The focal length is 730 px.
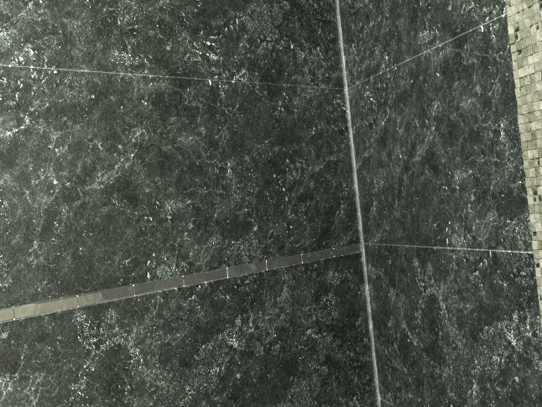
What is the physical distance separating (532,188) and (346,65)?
1146 mm

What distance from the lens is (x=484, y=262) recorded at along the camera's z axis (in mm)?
1797

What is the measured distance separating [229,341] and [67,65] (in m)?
0.86

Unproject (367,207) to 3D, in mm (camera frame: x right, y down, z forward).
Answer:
(330, 15, 2511)

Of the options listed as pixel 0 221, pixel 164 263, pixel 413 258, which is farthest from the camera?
pixel 413 258

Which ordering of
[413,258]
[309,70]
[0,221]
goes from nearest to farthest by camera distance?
[0,221], [413,258], [309,70]

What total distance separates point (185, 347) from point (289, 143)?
2.36 feet

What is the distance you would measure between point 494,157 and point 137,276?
0.97 m

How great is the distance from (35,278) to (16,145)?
1.01 feet

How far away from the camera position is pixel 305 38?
8.12ft

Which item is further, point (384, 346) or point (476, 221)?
point (384, 346)

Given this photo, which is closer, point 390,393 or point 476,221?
point 476,221

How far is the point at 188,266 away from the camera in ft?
6.93

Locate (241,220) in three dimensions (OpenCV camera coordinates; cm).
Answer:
(-8, 5, 224)

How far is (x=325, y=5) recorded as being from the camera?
2.55m

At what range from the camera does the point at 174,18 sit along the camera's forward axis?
2.14 m

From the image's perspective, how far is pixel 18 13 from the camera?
186cm

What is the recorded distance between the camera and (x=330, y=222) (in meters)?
2.49

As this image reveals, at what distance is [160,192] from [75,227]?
251 millimetres

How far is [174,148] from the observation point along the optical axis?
6.92 ft

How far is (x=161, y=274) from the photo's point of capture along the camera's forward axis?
206cm

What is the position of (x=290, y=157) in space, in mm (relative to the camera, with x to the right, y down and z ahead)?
(65, -149, 2393)

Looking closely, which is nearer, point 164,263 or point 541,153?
point 541,153
